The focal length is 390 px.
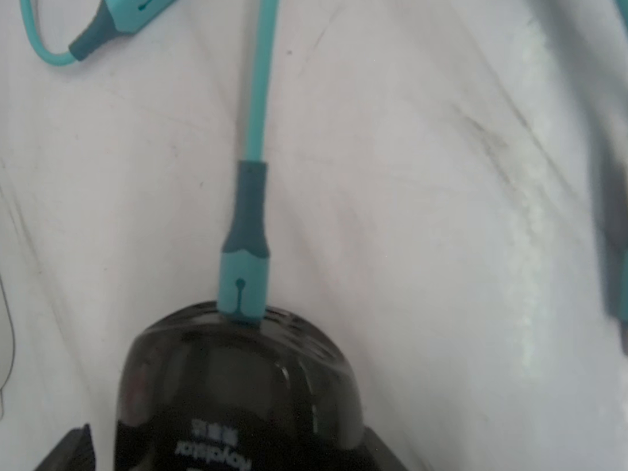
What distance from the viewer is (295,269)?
0.105 m

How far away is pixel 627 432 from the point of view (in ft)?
0.308

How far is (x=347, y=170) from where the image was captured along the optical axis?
10.2 centimetres

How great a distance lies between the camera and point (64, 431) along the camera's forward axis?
12.1cm

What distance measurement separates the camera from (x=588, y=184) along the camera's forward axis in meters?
0.094

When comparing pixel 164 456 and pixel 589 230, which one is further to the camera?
pixel 589 230

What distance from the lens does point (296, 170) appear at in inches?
4.11

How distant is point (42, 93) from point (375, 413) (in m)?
0.145

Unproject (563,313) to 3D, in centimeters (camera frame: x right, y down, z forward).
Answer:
(5.0, 1.5, 9.5)

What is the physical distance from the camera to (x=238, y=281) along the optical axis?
0.091 meters

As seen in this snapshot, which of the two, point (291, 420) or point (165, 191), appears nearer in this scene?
point (291, 420)

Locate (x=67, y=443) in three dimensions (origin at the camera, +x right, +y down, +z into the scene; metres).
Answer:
(-0.054, 0.043, 0.076)

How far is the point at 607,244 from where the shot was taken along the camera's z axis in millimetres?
94

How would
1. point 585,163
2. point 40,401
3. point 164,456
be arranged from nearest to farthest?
point 164,456 → point 585,163 → point 40,401

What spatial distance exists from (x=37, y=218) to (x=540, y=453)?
158 millimetres

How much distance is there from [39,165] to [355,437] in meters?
0.130

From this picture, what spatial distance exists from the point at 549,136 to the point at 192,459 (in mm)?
96

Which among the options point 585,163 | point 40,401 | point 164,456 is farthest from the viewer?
point 40,401

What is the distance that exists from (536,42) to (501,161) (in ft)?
0.078

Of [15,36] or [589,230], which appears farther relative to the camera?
[15,36]

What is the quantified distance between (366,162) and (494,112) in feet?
0.091

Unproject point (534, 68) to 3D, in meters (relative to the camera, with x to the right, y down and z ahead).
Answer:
(0.045, -0.033, 0.095)

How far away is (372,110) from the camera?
0.101 m
